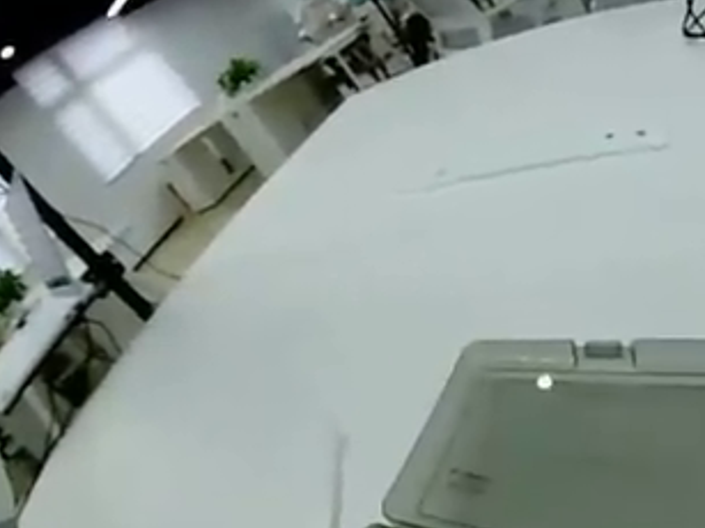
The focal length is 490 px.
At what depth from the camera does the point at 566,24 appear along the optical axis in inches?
32.01

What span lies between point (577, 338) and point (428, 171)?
0.349 m

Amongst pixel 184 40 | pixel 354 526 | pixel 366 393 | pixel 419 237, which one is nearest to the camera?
pixel 354 526

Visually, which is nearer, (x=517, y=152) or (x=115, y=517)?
(x=115, y=517)

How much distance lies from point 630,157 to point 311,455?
368 mm

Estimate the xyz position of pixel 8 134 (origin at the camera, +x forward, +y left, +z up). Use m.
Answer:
(3.801, 3.294, 1.466)

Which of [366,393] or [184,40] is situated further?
[184,40]

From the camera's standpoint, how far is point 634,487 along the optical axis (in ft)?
0.518

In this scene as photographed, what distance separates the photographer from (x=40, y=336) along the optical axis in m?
0.744

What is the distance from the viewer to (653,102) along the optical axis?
43.0 centimetres

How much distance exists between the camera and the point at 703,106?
37.5cm

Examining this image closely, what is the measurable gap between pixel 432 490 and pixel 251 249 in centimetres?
55.6

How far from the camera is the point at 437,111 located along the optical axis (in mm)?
742

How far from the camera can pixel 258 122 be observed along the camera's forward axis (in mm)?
3672

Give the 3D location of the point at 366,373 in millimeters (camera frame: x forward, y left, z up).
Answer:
(350, -10, -80)

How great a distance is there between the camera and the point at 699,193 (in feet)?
0.975

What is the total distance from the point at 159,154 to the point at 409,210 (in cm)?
483.5

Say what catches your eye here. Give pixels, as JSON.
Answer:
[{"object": "clear divider", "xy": [336, 501]}]
